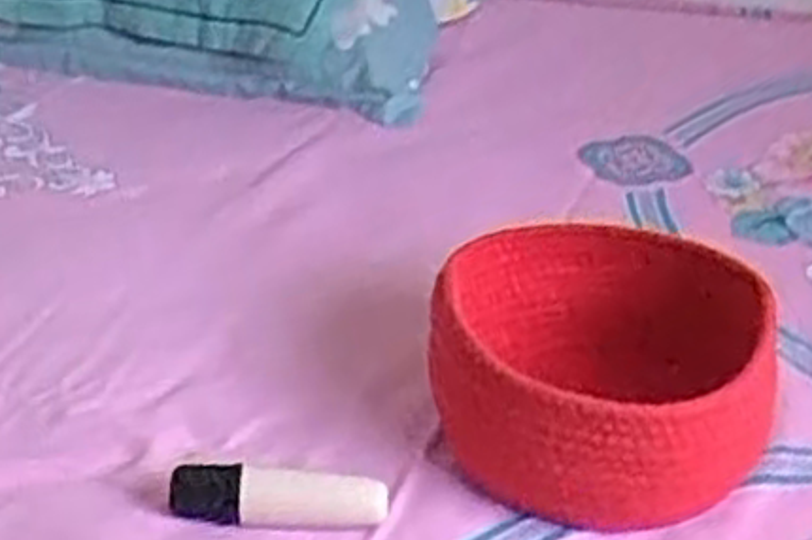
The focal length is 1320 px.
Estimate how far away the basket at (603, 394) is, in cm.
83.2
